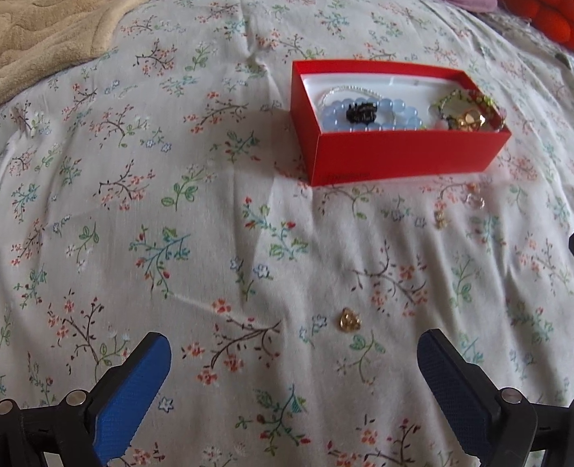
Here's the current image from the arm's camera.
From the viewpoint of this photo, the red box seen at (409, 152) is 20cm away.
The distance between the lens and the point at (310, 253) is 20cm.
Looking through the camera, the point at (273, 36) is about 30cm away.
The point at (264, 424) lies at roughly 14cm from the camera.
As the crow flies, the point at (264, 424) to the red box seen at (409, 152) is 21cm.
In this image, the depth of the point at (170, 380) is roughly 15cm.
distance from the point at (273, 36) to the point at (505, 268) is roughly 35cm
